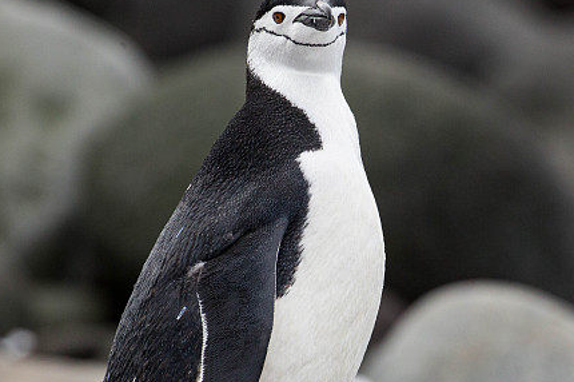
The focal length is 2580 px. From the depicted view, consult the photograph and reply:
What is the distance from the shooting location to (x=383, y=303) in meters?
11.7

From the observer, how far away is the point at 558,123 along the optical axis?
21448 mm

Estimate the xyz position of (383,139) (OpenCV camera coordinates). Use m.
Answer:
(0.47, -0.25, 12.41)

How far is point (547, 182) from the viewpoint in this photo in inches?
509

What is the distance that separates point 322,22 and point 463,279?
7.66 m

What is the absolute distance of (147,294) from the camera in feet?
16.6

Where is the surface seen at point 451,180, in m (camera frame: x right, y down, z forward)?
(0.80, -0.05, 12.44)

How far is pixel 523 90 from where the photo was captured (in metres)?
21.8

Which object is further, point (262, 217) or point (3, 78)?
point (3, 78)

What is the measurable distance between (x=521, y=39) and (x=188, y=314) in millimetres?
17787

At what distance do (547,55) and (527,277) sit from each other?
962cm

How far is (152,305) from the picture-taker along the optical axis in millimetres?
5004

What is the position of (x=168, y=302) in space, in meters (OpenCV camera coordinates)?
(-0.23, 0.21, 4.94)

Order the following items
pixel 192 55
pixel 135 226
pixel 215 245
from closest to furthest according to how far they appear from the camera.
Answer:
pixel 215 245, pixel 135 226, pixel 192 55

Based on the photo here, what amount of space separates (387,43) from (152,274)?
15.2 meters

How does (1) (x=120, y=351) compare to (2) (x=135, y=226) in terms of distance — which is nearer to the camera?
(1) (x=120, y=351)

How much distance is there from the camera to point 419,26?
67.7 ft

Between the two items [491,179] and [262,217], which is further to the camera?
[491,179]

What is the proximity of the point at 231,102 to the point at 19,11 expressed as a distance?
92.3 inches

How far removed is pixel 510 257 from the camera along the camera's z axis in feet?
41.7

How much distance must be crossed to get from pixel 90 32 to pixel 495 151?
125 inches

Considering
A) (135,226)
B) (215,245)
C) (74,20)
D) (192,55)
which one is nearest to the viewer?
(215,245)

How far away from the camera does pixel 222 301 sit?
478 centimetres
